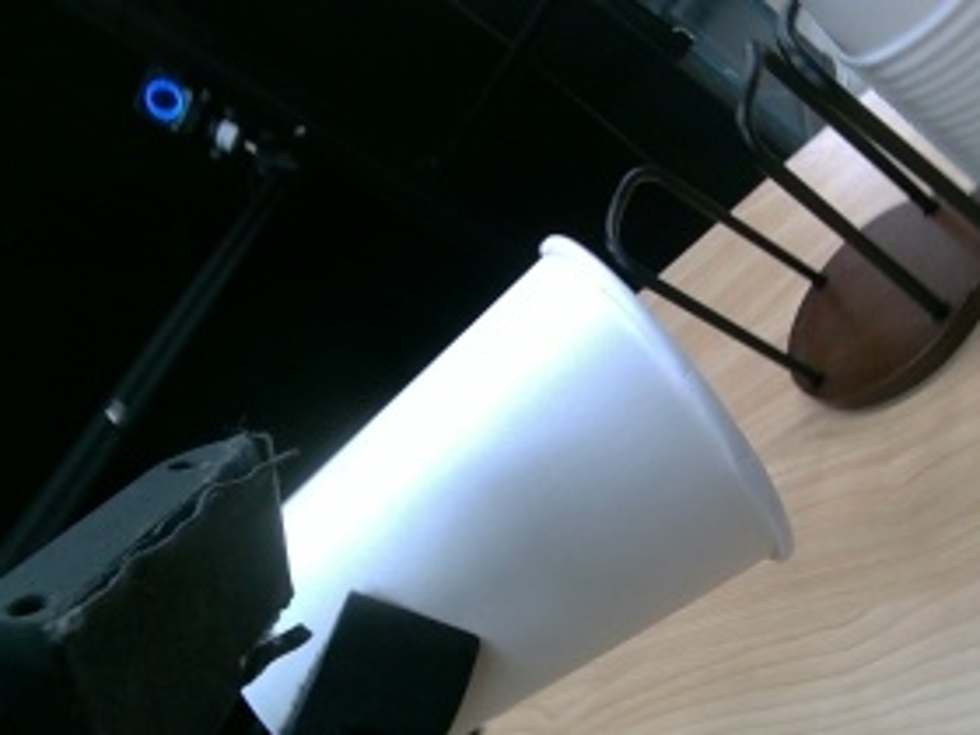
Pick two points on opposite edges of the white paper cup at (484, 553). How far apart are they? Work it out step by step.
Actual span ≈ 5.7 cm
Opposite edges: (376, 417), (575, 666)
Apparent span = sqrt((575 - 376)^2 + (666 - 417)^2) = 319 px
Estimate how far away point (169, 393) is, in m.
1.17
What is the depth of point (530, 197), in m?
1.49
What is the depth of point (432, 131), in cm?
140.7
